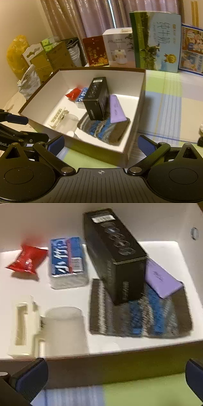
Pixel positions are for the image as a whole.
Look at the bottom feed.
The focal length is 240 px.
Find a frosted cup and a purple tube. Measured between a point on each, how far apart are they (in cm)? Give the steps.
Frosted cup: pixel (65, 331), depth ≈ 30.4 cm
Purple tube: pixel (162, 279), depth ≈ 35.0 cm
Gap in the image plane ≈ 15.1 cm
Depth gap = 35.0 − 30.4 = 4.6 cm
Straight-line distance = √(gap in the image plane² + depth gap²) = √(15.1² + 4.6²) = 15.8 cm
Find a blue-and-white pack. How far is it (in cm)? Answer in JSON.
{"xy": [67, 260], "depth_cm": 35.1}
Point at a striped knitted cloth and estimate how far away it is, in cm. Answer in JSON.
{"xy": [139, 314], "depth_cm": 32.0}
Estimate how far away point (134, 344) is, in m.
0.323
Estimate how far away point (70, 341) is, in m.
0.303
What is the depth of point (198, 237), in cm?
35.0
